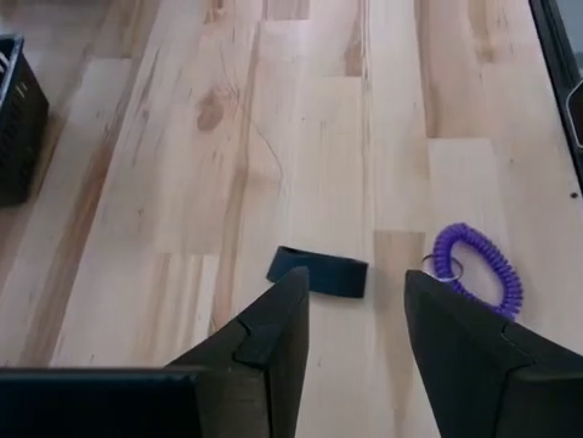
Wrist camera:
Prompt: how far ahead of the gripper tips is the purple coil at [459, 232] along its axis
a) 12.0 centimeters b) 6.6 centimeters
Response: a) 12.0 centimeters

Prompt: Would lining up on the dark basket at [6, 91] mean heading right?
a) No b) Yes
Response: a) No

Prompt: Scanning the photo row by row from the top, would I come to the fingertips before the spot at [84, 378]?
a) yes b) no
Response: a) yes

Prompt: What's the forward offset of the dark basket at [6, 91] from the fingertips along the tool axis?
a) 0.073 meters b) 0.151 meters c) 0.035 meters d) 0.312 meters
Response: b) 0.151 meters

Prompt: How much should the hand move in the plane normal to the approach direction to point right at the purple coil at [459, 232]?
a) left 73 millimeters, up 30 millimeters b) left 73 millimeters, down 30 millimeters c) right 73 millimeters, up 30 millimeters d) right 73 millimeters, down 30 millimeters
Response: d) right 73 millimeters, down 30 millimeters

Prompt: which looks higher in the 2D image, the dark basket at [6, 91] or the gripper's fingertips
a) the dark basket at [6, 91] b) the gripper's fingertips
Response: a) the dark basket at [6, 91]

